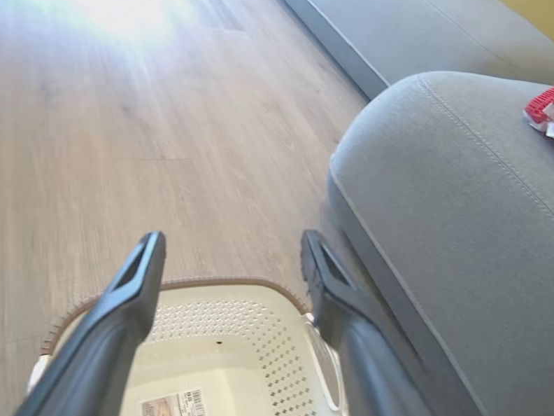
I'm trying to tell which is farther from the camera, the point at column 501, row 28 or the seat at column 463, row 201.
The point at column 501, row 28

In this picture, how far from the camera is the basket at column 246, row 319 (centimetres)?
48.8 centimetres

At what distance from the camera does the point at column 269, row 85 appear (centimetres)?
101.1 centimetres

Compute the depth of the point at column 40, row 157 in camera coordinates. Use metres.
0.592 metres

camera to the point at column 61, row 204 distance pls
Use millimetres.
554 millimetres

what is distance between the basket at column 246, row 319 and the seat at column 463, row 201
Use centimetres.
33.7 centimetres

